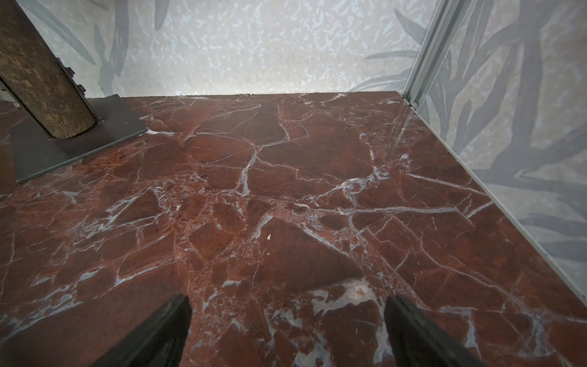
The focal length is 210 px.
Question: What advance is still needed to bring the fingertips level with the dark base plate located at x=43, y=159? No need to be exact.
Answer: ~18 cm

Question: Side offset from my fingertips to the dark base plate? No need to be exact.
Answer: 31 cm to the left

